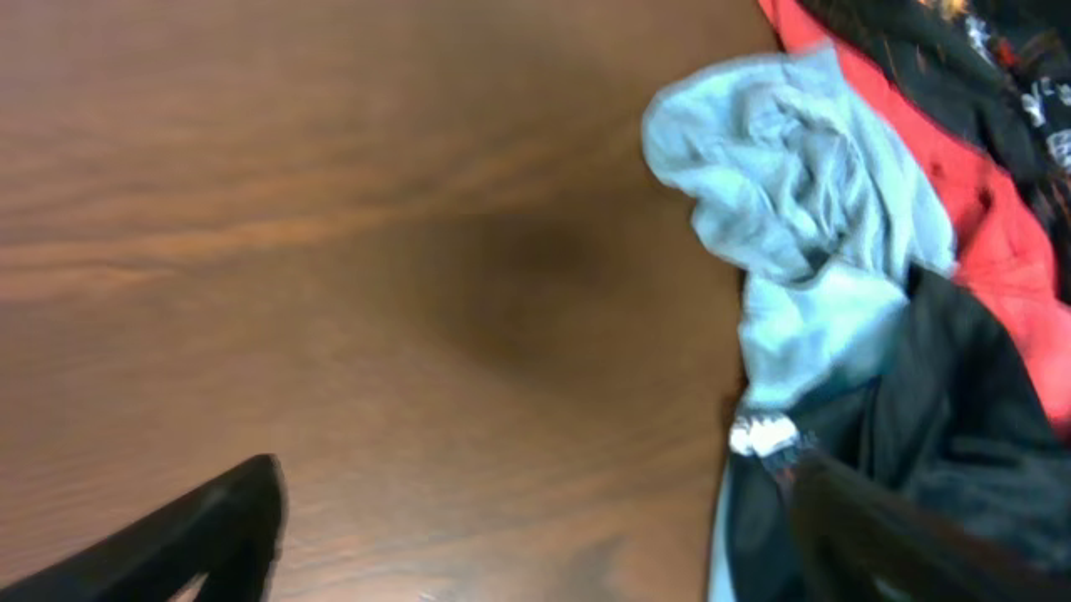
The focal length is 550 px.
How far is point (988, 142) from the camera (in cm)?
30.9
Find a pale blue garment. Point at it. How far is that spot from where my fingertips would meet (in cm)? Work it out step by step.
Where the fingertips would meet: at (529, 498), depth ≈ 9.5 cm
Pale blue garment: at (820, 211), depth ≈ 27.5 cm
Ahead = object depth - fingertip depth = 27.5 - 9.5 = 18.0 cm
Right of the fingertips ≈ 14.8 cm
Down from the fingertips ≈ -7.9 cm
Distance = sqrt(ahead^2 + right^2 + down^2) = sqrt(18.0^2 + 14.8^2 + (-7.9)^2) = 24.6 cm
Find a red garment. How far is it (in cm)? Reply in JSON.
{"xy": [1006, 273], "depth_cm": 26.8}
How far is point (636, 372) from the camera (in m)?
0.281
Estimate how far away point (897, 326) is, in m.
0.266
